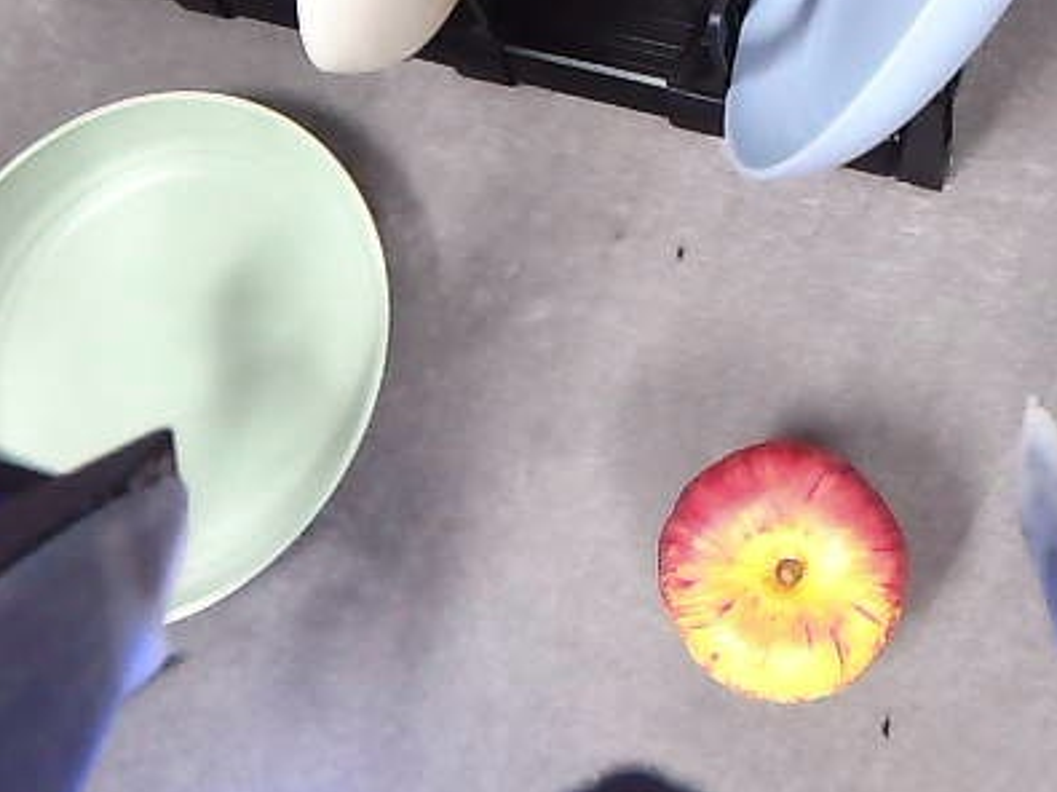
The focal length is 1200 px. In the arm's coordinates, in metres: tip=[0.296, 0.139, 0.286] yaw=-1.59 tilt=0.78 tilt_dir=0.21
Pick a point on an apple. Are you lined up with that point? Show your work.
Apple: at (782, 573)
Going straight down, the gripper lands at: (777, 614)
Offset right in the image ≈ 0.002 m
Offset up in the image ≈ 0.010 m
Image right, in the arm's axes = (cos(yaw), sin(yaw)) = (cos(-1.59), sin(-1.59)) = (-0.019, -1.000)
Image up, in the arm's axes = (-sin(yaw), cos(yaw)) = (1.000, -0.019)
Move = offset right * image right + offset up * image up = 0.002 * (-0.019, -1.000) + 0.010 * (1.000, -0.019) = (0.010, -0.002) m
Target = tip + move = (0.296, 0.139) + (0.010, -0.002) = (0.306, 0.137) m
Length of the move = sqrt(0.010^2 + (-0.002)^2) = 0.010 m
Lined up (within 0.02 m)? 0.010 < 0.02, so yes
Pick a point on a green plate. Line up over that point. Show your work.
Green plate: at (151, 330)
Going straight down, the gripper lands at: (777, 614)
Offset right in the image ≈ -0.240 m
Offset up in the image ≈ 0.110 m
Image right, in the arm's axes = (cos(yaw), sin(yaw)) = (cos(-1.59), sin(-1.59)) = (-0.019, -1.000)
Image up, in the arm's axes = (-sin(yaw), cos(yaw)) = (1.000, -0.019)
Move = offset right * image right + offset up * image up = -0.240 * (-0.019, -1.000) + 0.110 * (1.000, -0.019) = (0.115, 0.238) m
Target = tip + move = (0.296, 0.139) + (0.115, 0.238) = (0.411, 0.377) m
Length of the move = sqrt(0.115^2 + 0.238^2) = 0.264 m
Lined up already (within 0.02 m)? 0.264 >= 0.02, so no
